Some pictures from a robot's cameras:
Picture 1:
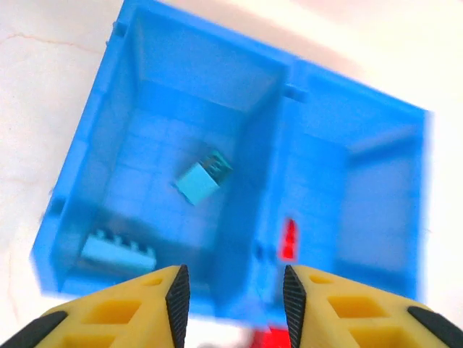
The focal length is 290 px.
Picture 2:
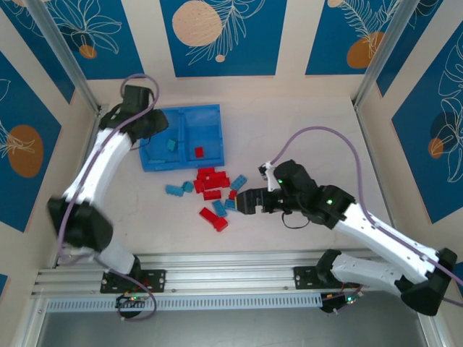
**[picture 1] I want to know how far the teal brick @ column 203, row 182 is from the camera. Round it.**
11 inches

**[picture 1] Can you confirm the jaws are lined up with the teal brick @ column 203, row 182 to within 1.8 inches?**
No

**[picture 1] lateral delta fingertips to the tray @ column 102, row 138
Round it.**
Left 4 inches

